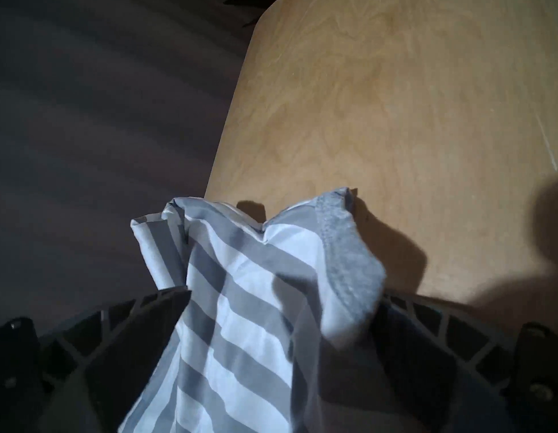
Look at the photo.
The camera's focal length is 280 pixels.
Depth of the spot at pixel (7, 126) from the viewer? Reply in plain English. Its depth is about 21.1 inches.
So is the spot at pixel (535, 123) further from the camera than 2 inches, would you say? yes
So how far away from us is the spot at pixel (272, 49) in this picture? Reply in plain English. Around 11.2 inches.
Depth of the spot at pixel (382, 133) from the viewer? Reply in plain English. I'd estimate 5.4 inches.
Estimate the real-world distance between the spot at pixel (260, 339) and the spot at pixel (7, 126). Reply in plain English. Around 31.4 inches.
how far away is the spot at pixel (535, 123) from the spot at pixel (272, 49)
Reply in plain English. Just about 10.6 inches.
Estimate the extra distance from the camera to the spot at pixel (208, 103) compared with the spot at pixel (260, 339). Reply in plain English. It's 26.5 inches deeper.
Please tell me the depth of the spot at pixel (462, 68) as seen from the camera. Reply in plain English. The spot at pixel (462, 68) sits about 4.3 inches away.
